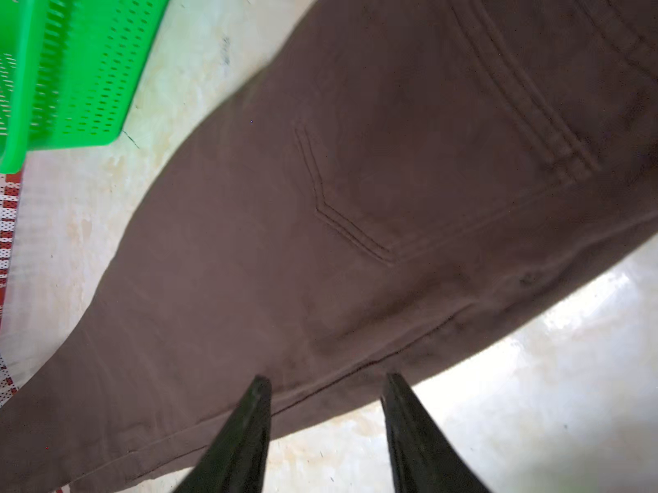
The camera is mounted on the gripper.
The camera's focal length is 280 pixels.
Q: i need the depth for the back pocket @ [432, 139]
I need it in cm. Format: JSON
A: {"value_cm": 15.6}
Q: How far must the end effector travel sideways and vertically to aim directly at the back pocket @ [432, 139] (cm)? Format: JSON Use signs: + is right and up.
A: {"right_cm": 6.1, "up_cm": 6.7}
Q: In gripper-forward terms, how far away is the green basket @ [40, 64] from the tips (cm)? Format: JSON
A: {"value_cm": 18.2}
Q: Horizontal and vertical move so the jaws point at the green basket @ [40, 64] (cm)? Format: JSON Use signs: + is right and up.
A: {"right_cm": -21.8, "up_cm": 10.8}
